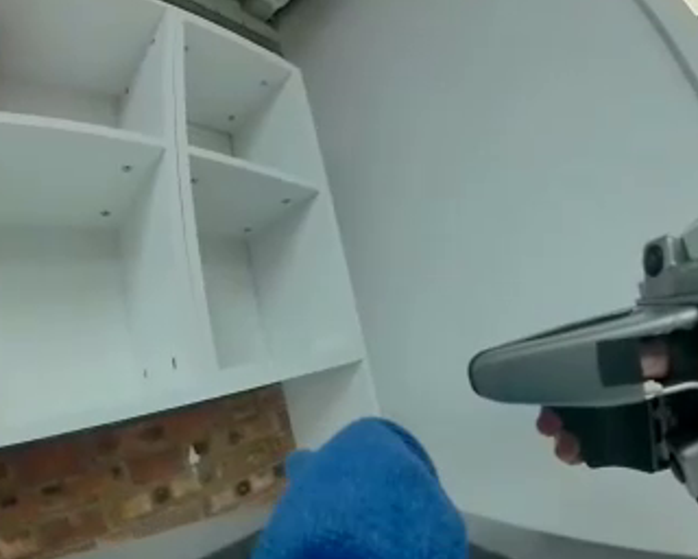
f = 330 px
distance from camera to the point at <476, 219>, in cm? 74.5cm
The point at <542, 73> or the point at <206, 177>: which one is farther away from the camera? the point at <542, 73>
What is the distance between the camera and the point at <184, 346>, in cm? 35.0cm
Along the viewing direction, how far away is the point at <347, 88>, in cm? 100.2cm
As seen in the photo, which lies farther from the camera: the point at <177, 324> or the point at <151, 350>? the point at <151, 350>
